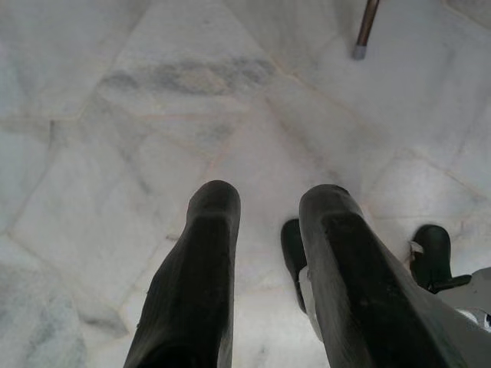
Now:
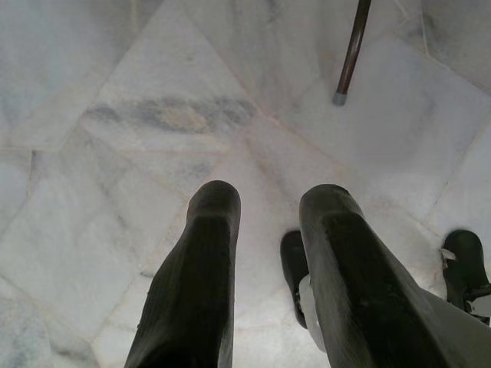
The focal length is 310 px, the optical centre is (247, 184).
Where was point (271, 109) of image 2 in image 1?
[290, 67]
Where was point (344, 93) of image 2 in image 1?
[364, 45]
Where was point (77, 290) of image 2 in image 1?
[102, 259]
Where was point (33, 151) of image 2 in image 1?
[51, 121]
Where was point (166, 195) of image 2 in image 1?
[188, 158]
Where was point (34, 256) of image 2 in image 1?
[56, 227]
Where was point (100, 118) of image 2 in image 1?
[118, 85]
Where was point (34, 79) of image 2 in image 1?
[48, 49]
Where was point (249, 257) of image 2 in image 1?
[275, 215]
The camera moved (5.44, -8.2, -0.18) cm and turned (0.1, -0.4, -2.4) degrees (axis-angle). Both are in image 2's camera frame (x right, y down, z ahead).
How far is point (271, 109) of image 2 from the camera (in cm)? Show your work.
Same point in image 1: (290, 67)
Lens distortion: small
Corrected for the turn = (290, 67) rotated by (-0.1, 0.4, 2.4) degrees = (297, 69)
Disparity in y = 69 - 109 = -40 px
Pixels from centre = 69 - 184 = -115 px
Depth = (focal length * move down - pixels from centre * move ahead) / disparity = (310 * (-8.2) - (-115) * (-0.18)) / (-40) = (-2542 - 20.7) / (-40) = -2562.7 / (-40) = 64.1 cm
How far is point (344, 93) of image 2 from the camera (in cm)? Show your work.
Same point in image 1: (364, 45)
Lens distortion: small
Corrected for the turn = (364, 45) rotated by (-0.1, 0.4, 2.4) degrees = (372, 50)
Disparity in y = 50 - 93 = -43 px
Pixels from centre = 50 - 184 = -134 px
Depth = (focal length * move down - pixels from centre * move ahead) / disparity = (310 * (-8.2) - (-134) * (-0.18)) / (-43) = (-2542 - 24.12) / (-43) = -2566.12 / (-43) = 59.7 cm
